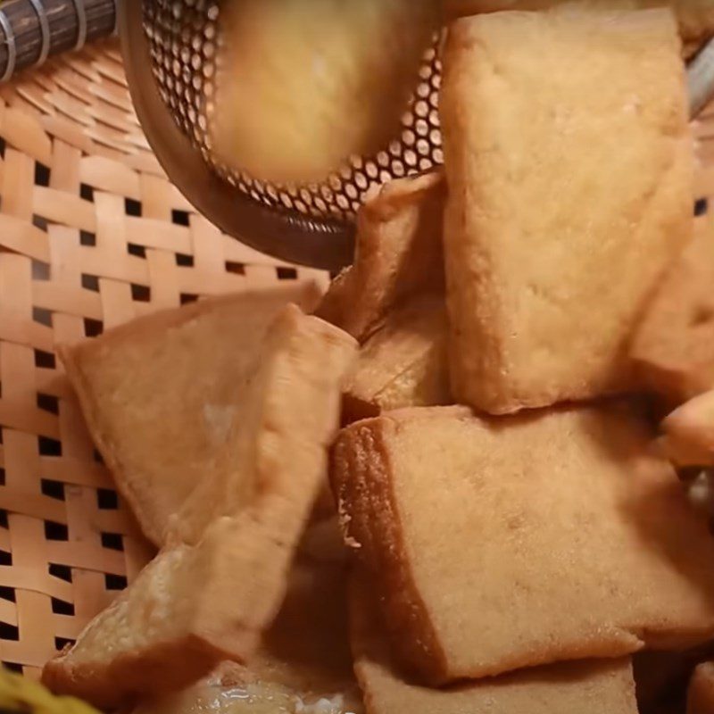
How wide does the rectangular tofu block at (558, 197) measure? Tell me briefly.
Maybe 0.043 metres.
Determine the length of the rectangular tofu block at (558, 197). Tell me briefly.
close to 0.070 metres
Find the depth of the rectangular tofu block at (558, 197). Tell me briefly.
Roughly 0.292 metres from the viewpoint.
